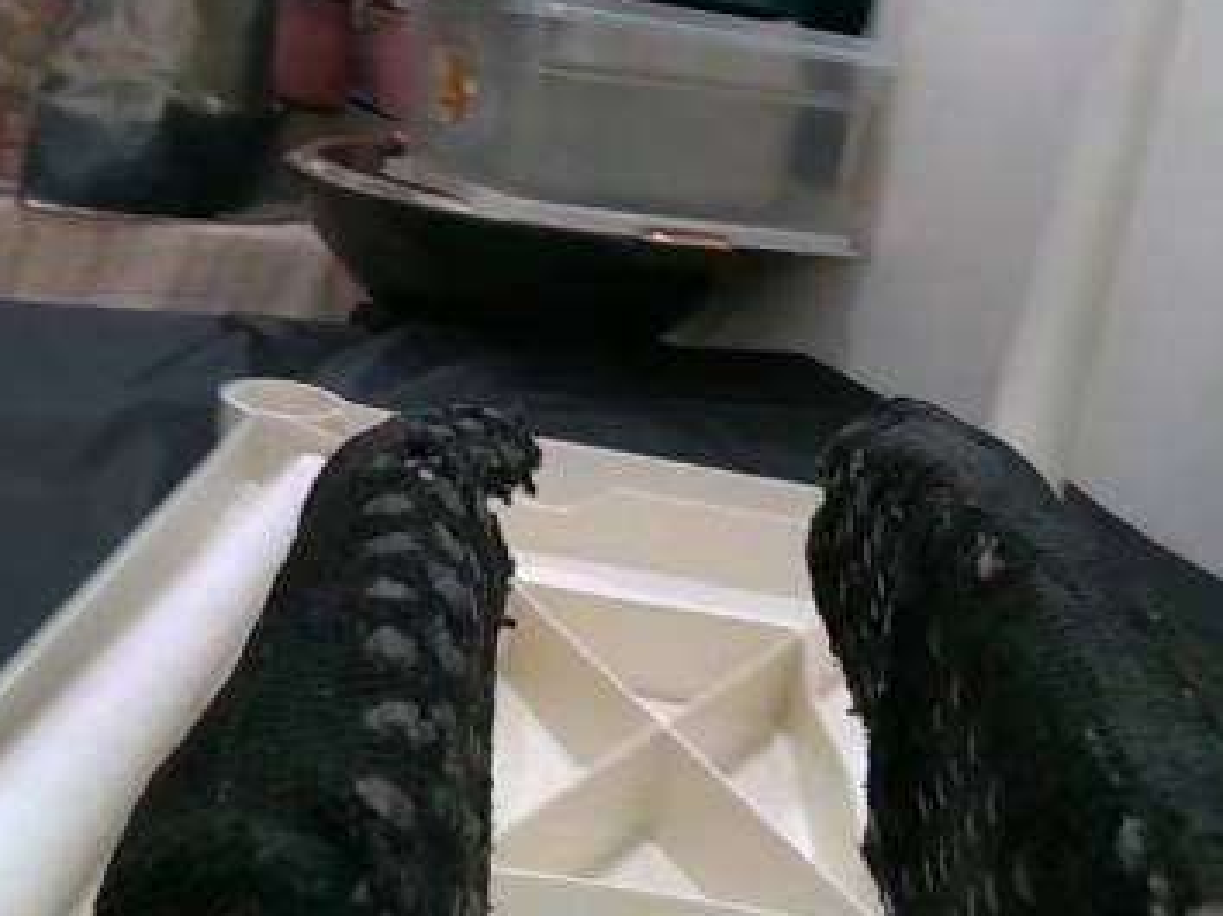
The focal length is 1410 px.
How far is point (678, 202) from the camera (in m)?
0.88
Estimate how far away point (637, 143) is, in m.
0.86
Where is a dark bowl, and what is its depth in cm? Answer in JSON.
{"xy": [426, 254], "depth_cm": 87.2}
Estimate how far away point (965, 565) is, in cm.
7.8
